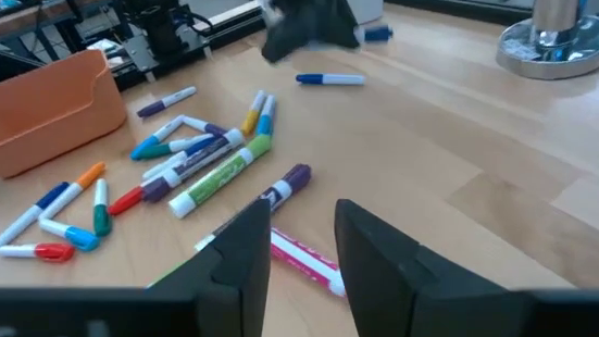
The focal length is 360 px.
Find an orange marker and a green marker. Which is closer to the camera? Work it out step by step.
Orange marker: pixel (92, 174), depth ≈ 39.9 cm
Green marker: pixel (229, 169), depth ≈ 33.8 cm
Compare the depths: 33.8 < 39.9
Closer to the camera: green marker
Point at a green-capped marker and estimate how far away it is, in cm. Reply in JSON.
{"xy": [102, 217], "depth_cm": 33.2}
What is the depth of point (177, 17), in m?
0.60
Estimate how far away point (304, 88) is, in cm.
45.5
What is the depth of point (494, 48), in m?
0.43
